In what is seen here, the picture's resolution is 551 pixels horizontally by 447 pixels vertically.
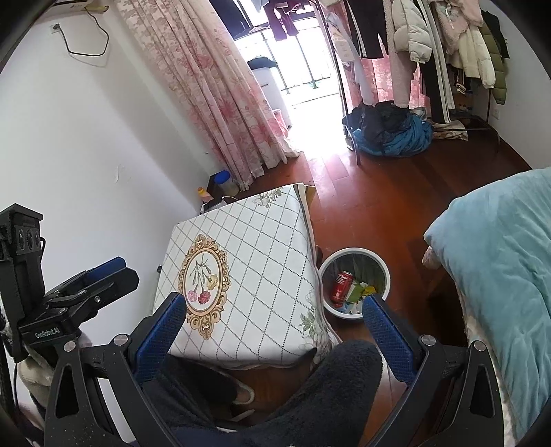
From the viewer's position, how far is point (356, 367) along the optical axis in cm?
32.6

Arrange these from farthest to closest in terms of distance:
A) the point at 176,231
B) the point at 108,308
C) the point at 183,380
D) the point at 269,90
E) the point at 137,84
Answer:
the point at 269,90 > the point at 137,84 > the point at 176,231 > the point at 108,308 > the point at 183,380

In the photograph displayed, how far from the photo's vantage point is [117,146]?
81.4cm

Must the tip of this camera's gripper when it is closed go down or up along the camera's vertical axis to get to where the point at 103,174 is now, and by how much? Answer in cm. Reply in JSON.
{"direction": "up", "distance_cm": 31.2}

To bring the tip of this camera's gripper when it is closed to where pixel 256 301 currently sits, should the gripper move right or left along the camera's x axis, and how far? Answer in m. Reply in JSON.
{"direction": "left", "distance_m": 0.046}

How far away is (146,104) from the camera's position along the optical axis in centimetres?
106.3

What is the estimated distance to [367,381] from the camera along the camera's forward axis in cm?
30.3

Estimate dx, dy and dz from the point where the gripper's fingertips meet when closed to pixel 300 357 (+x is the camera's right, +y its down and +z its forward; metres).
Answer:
(0.064, 0.262, 0.321)

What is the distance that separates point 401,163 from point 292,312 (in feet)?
4.176

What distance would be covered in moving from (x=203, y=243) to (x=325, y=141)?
1.393m

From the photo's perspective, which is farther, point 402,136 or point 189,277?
point 402,136

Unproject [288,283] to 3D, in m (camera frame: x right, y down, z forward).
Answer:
(0.037, 0.128, 0.539)

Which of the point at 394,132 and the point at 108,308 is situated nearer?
the point at 108,308

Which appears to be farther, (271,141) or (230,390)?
(271,141)

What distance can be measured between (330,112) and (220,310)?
7.328ft

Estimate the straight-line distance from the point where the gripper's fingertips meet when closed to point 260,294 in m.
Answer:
0.439

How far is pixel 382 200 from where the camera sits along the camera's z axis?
3.589ft

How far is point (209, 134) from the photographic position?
4.266 ft

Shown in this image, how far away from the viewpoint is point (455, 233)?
362 millimetres

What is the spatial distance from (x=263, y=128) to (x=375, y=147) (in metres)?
0.788

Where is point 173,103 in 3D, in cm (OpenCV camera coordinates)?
(-75.1, -97.7, 123.9)

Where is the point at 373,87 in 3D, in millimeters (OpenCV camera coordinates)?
(666, -979, 1059)

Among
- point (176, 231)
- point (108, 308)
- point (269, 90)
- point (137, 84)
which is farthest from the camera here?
point (269, 90)

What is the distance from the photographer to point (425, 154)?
3.797 ft

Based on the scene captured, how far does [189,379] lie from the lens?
0.475 m

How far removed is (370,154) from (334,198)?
508 mm

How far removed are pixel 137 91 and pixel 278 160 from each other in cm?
122.4
